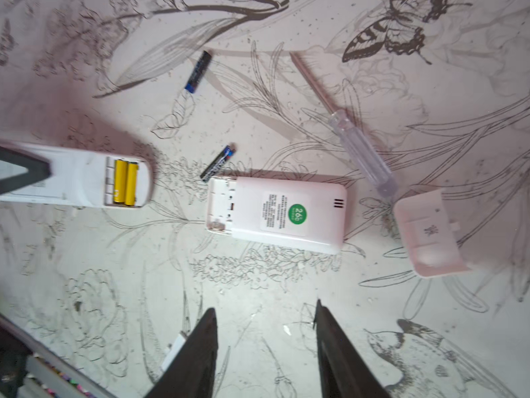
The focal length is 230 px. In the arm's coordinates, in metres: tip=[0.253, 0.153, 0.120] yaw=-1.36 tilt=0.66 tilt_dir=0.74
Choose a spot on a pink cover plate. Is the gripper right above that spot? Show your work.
Pink cover plate: pixel (429, 233)
Spot straight below the gripper: (308, 265)
Error right in the image ≈ 0.090 m
Error up in the image ≈ 0.029 m
Image right, in the arm's axes = (cos(yaw), sin(yaw)) = (cos(-1.36), sin(-1.36)) = (0.209, -0.978)
Image up, in the arm's axes = (-sin(yaw), cos(yaw)) = (0.978, 0.209)
Move = error right × image right + error up × image up = 0.090 × (0.209, -0.978) + 0.029 × (0.978, 0.209) = (0.047, -0.082) m
Goal = tip + move = (0.253, 0.153) + (0.047, -0.082) = (0.300, 0.071) m
Distance to move = √(0.047² + (-0.082)²) = 0.095 m
Lined up (within 0.02 m)? 0.095 ≥ 0.02, so no
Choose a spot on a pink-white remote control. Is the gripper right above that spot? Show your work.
Pink-white remote control: pixel (276, 213)
Spot straight below the gripper: (308, 265)
Error right in the image ≈ -0.023 m
Error up in the image ≈ 0.043 m
Image right, in the arm's axes = (cos(yaw), sin(yaw)) = (cos(-1.36), sin(-1.36)) = (0.209, -0.978)
Image up, in the arm's axes = (-sin(yaw), cos(yaw)) = (0.978, 0.209)
Move = error right × image right + error up × image up = -0.023 × (0.209, -0.978) + 0.043 × (0.978, 0.209) = (0.037, 0.031) m
Goal = tip + move = (0.253, 0.153) + (0.037, 0.031) = (0.290, 0.184) m
Distance to move = √(0.037² + 0.031²) = 0.048 m
Lined up (within 0.02 m)? 0.048 ≥ 0.02, so no
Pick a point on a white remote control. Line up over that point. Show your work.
White remote control: pixel (74, 183)
Spot straight below the gripper: (308, 265)
Error right in the image ≈ -0.225 m
Error up in the image ≈ 0.072 m
Image right, in the arm's axes = (cos(yaw), sin(yaw)) = (cos(-1.36), sin(-1.36)) = (0.209, -0.978)
Image up, in the arm's axes = (-sin(yaw), cos(yaw)) = (0.978, 0.209)
Move = error right × image right + error up × image up = -0.225 × (0.209, -0.978) + 0.072 × (0.978, 0.209) = (0.023, 0.235) m
Goal = tip + move = (0.253, 0.153) + (0.023, 0.235) = (0.276, 0.388) m
Distance to move = √(0.023² + 0.235²) = 0.236 m
Lined up before the move (within 0.02 m)? 0.236 ≥ 0.02, so no
